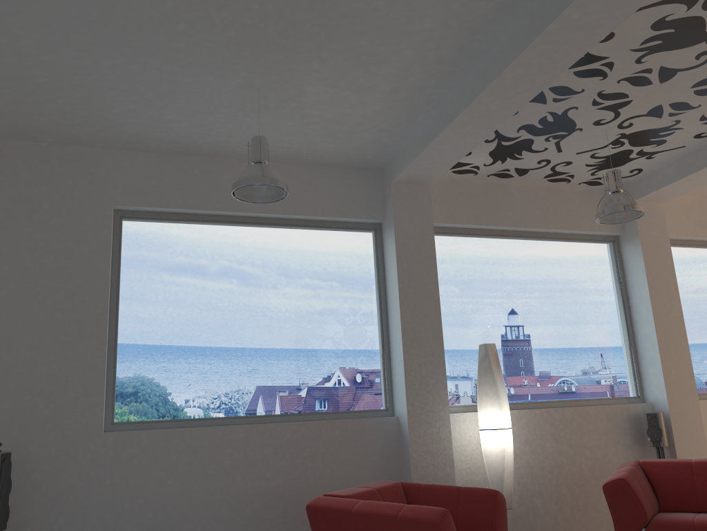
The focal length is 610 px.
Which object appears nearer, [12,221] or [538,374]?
[12,221]

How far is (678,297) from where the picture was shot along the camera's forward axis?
6432 millimetres

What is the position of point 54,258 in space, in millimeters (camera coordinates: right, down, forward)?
(-2343, -57, 4794)

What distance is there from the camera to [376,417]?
5296mm

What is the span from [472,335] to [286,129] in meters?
2.64

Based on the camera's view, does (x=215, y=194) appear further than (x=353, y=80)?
Yes

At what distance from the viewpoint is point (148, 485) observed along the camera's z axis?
461cm

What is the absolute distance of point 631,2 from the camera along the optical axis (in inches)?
130

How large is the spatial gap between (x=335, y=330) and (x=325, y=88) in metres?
2.17

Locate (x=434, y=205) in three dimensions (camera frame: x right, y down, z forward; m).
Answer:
(0.80, -0.59, 6.01)

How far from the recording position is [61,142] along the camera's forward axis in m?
4.99

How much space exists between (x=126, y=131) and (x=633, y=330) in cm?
536

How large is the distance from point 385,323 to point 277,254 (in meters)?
1.18

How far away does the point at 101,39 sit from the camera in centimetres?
369

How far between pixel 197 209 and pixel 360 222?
152 centimetres

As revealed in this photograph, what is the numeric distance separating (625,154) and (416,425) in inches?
127

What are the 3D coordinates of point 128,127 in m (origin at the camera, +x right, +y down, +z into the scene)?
(-1.76, -1.08, 4.79)

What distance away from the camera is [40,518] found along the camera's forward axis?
14.3 ft

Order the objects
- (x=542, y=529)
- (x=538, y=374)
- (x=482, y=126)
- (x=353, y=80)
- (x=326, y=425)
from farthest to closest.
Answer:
(x=538, y=374) > (x=542, y=529) > (x=326, y=425) > (x=482, y=126) > (x=353, y=80)

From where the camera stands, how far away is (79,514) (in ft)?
14.5

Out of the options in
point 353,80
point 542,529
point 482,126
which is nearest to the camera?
point 353,80

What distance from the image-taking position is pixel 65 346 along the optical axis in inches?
184
